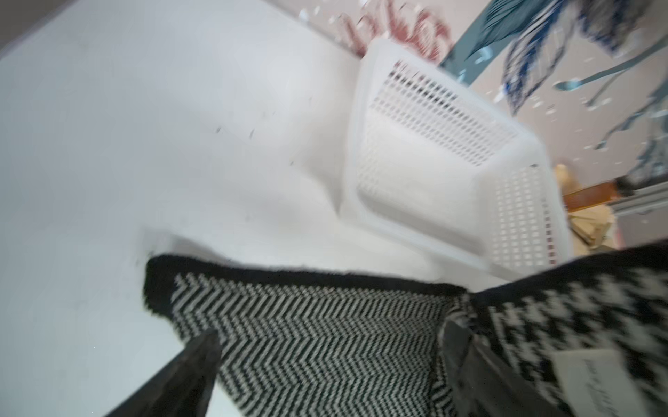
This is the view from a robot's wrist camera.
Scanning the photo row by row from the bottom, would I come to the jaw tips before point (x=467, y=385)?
no

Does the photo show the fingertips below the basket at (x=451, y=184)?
yes

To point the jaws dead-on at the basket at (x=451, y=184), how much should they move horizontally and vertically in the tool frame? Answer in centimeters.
21.7 cm right / 7.6 cm down

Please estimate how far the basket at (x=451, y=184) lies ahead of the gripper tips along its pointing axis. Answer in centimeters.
33.5 cm

